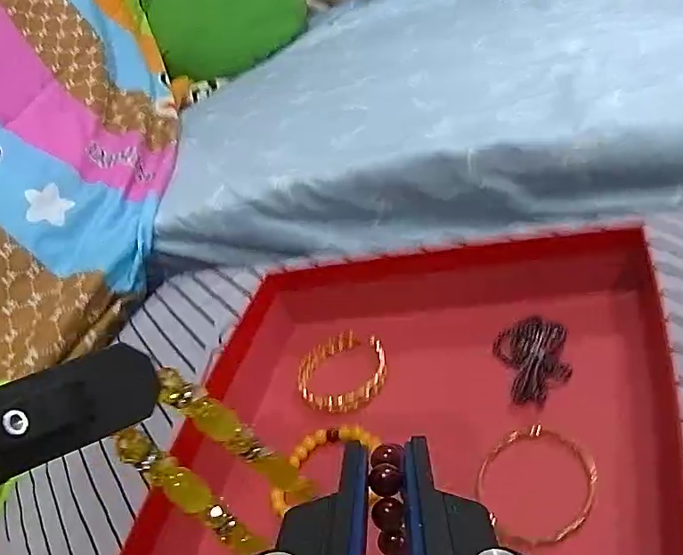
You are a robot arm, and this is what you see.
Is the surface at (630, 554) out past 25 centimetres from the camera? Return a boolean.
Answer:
False
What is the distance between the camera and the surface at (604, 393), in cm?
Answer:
25 centimetres.
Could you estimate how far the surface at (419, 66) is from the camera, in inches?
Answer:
26 inches.
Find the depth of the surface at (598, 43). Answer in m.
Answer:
0.54 metres.
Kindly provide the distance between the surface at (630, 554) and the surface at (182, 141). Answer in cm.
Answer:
76 centimetres.
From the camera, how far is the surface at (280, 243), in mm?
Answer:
538 millimetres.
